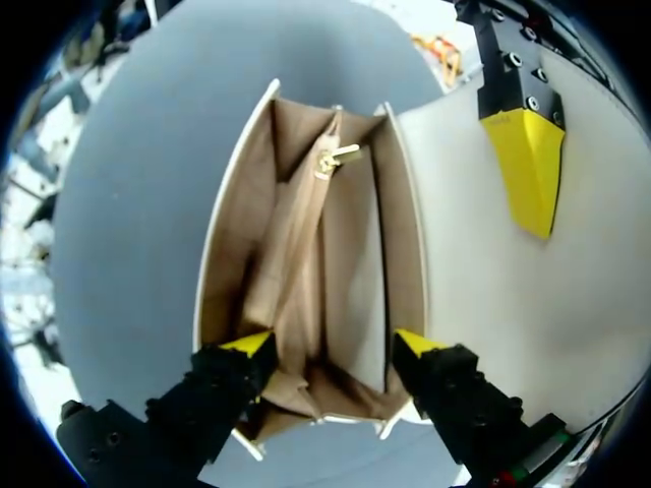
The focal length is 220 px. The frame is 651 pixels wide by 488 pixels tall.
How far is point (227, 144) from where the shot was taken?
0.589ft

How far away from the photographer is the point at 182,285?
0.153 metres

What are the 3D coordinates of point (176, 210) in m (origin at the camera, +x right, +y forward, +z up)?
(-0.146, 0.156, 0.039)

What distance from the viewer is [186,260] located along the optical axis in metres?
0.157

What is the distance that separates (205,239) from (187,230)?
2.1 cm

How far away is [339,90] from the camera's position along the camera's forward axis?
24.0cm

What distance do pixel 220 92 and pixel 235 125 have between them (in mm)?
66

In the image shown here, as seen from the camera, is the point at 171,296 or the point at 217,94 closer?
the point at 171,296

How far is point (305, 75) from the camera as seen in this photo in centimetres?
22.3

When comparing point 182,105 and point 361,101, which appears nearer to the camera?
point 182,105

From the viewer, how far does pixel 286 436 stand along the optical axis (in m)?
0.166

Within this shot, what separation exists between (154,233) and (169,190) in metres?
0.043

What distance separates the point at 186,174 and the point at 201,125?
0.061 m

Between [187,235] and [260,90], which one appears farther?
[260,90]

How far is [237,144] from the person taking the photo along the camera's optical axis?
0.184 metres

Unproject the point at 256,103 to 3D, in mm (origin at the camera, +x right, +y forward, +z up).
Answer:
(-92, 195, 174)

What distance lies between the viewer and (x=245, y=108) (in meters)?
0.189

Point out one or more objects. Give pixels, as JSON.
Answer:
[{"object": "tan inner pocket", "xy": [306, 255]}]
